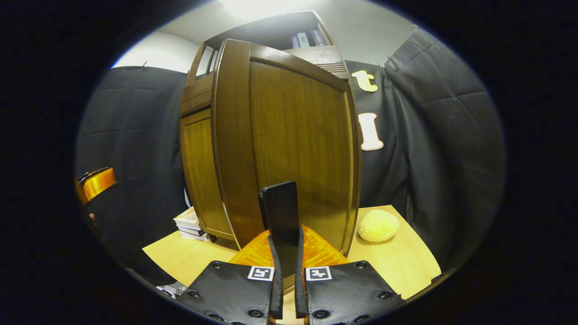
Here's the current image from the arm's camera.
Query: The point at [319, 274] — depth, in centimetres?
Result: approximately 5.7 centimetres
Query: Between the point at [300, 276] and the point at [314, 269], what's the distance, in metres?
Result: approximately 0.010 metres
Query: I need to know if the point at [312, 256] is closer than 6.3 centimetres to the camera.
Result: nope
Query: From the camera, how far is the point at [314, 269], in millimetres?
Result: approximately 65 millimetres
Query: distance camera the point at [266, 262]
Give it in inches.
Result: approximately 3.0 inches
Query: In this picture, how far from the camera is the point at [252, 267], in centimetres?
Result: approximately 6.4 centimetres
